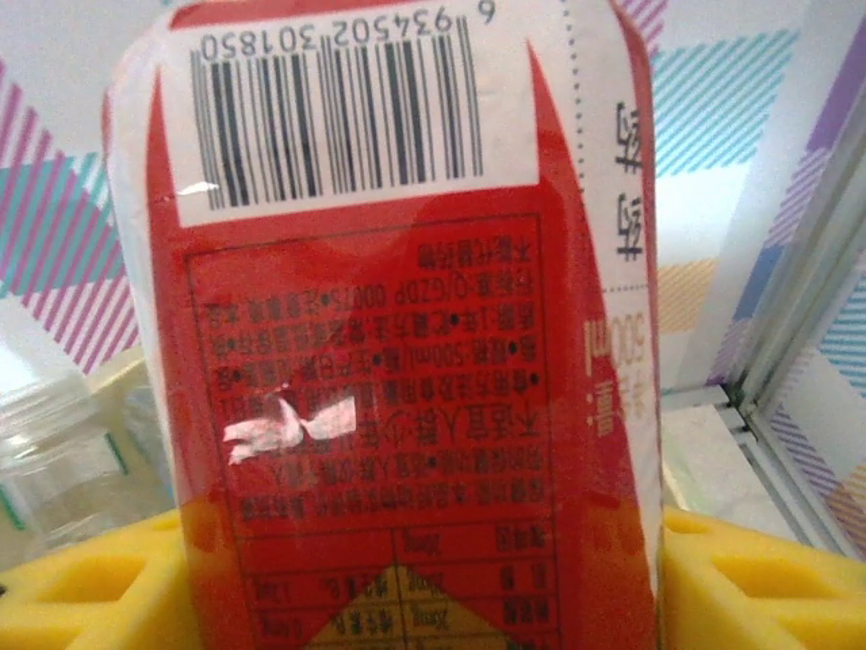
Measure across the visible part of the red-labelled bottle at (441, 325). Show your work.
True size ~ 5.7 cm
Opposite edges: (140, 325), (656, 325)
Apparent size = 656 - 140 = 516 px
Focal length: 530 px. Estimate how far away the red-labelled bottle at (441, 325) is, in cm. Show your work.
Distance from the camera = focal length * true size / apparent size = 530 * 5.7 / 516 = 5.9 cm
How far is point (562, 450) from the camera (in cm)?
5.6
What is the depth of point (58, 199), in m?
0.32
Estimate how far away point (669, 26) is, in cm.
30.1
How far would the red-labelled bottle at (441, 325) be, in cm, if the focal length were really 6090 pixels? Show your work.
Distance from the camera = focal length * true size / apparent size = 6090 * 5.7 / 516 = 67.3 cm
